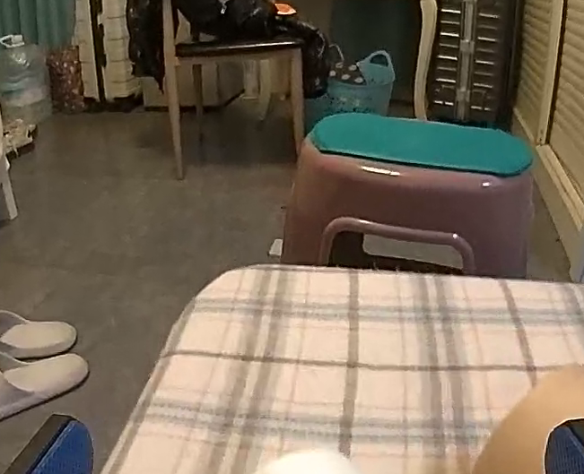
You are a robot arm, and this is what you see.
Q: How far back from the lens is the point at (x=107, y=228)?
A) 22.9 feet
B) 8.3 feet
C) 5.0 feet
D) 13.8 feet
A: C
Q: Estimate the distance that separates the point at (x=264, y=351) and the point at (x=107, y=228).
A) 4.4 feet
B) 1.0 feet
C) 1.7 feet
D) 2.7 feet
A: A
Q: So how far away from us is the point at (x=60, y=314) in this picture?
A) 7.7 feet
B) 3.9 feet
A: B
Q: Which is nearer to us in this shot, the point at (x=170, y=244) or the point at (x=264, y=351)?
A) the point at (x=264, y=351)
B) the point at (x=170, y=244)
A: A
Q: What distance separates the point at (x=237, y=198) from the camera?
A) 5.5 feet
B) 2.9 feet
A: A
